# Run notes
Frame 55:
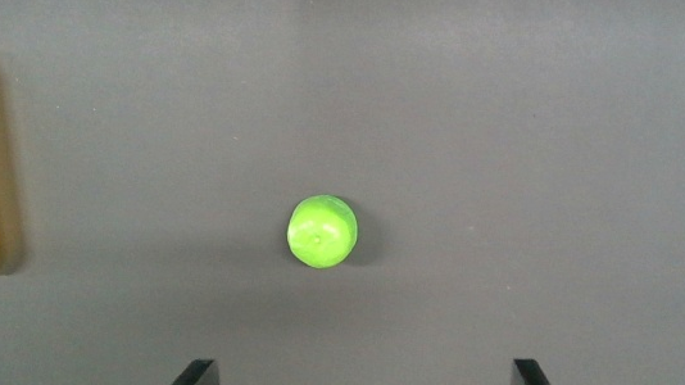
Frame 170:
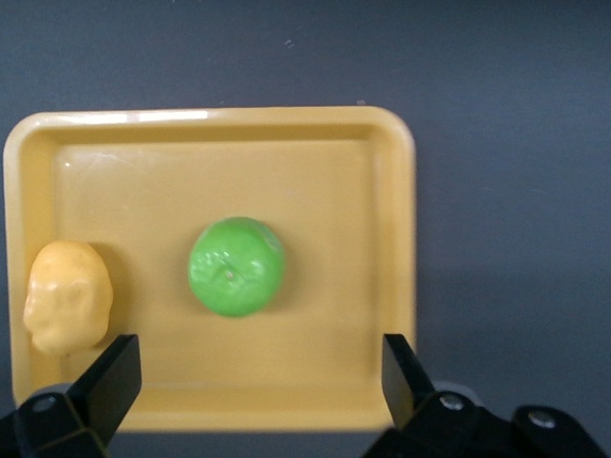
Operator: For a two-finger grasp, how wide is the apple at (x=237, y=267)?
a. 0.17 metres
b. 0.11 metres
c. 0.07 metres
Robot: c
